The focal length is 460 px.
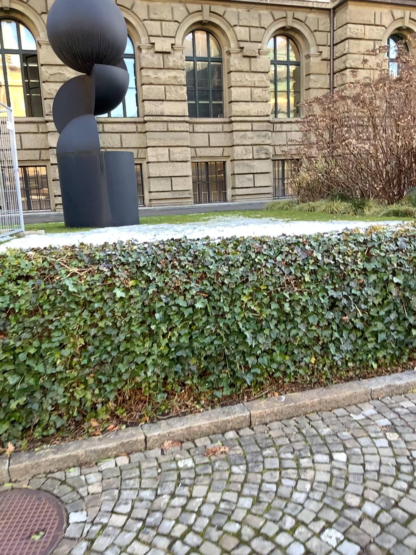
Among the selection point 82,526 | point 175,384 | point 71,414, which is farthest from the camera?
point 175,384

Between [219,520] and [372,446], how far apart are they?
1.12 metres

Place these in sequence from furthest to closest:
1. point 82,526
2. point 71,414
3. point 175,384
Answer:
point 175,384 → point 71,414 → point 82,526

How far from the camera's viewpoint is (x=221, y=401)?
10.9 ft

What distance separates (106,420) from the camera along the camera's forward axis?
10.2 ft

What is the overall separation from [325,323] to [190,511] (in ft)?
5.94

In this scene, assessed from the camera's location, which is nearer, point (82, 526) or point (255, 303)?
point (82, 526)

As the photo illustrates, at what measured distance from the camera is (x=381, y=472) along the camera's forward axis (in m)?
2.59

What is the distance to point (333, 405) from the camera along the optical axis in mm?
3346

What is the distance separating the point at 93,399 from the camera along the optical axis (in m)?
3.06

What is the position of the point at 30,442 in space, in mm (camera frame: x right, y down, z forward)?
(-1126, 1088, 2926)

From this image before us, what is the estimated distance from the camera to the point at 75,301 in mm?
2971

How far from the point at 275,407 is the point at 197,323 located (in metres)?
0.83

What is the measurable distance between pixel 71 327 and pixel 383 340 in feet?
8.03

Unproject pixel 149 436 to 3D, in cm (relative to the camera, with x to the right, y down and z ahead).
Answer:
(-38, 108, 301)

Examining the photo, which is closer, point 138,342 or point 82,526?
point 82,526

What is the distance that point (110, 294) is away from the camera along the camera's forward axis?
3043 millimetres

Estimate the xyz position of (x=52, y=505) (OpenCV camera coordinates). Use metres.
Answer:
(-0.83, 1.25, 2.47)

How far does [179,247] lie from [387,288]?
1.75 metres

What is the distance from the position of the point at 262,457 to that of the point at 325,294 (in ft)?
4.59

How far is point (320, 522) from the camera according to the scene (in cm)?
224

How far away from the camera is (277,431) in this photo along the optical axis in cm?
306
